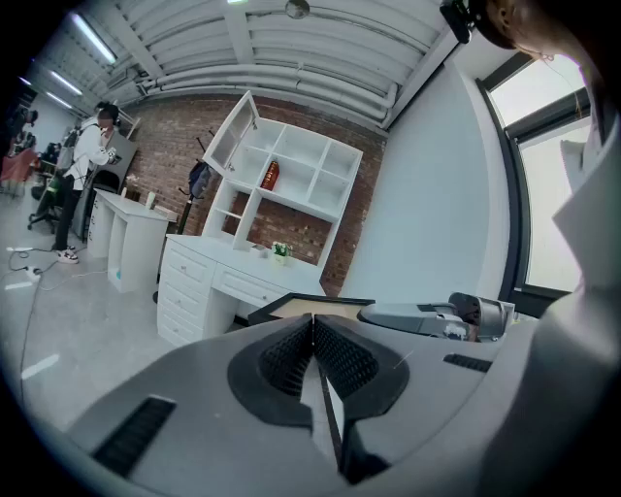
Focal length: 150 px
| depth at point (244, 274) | 71.8 cm |
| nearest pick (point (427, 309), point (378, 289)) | point (427, 309) |
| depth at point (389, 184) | 118.9 cm |
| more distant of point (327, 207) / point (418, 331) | point (327, 207) |
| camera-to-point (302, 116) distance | 140.8 cm |
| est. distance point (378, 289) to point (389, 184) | 93.7 cm |
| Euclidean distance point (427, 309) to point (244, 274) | 76.4 cm |
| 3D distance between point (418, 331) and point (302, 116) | 208.4 cm |
